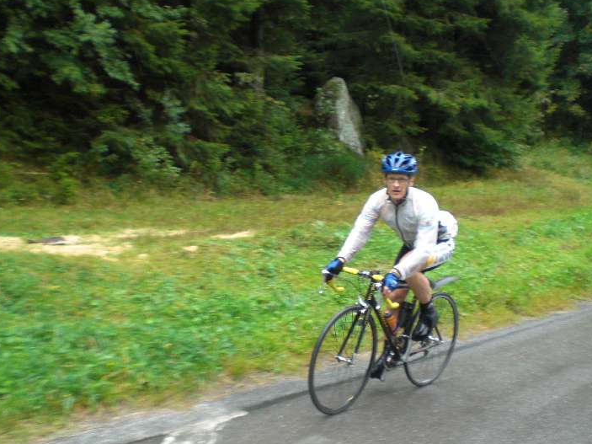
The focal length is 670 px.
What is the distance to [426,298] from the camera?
6.02 metres

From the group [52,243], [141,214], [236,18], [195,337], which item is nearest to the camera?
[195,337]

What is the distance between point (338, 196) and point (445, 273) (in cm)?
724

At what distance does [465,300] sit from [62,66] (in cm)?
901

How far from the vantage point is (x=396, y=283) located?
16.9 feet

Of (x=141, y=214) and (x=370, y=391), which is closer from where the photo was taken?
(x=370, y=391)

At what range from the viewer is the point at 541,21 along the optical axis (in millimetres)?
23018

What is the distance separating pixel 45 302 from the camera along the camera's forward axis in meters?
7.21

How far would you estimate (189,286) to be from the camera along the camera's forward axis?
8.21 m

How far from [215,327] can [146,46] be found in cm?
874

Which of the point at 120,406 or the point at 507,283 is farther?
the point at 507,283

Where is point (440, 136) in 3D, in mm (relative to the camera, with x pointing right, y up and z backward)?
(5024, 2967, -23236)

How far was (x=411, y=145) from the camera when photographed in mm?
22720

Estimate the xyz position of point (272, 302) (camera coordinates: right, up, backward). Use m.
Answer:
(-0.28, -0.97, -7.98)

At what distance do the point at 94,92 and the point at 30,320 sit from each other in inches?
305

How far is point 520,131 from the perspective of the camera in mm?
23683

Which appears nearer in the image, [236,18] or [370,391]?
[370,391]

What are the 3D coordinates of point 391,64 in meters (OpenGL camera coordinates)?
(3.04, 5.03, -21.33)

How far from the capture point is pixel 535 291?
983 centimetres

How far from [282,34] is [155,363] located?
13.7m

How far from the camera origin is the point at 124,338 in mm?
6287

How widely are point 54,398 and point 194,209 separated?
862 cm

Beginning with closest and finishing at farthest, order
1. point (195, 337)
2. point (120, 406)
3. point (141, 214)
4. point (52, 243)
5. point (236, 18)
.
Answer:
point (120, 406) → point (195, 337) → point (52, 243) → point (141, 214) → point (236, 18)
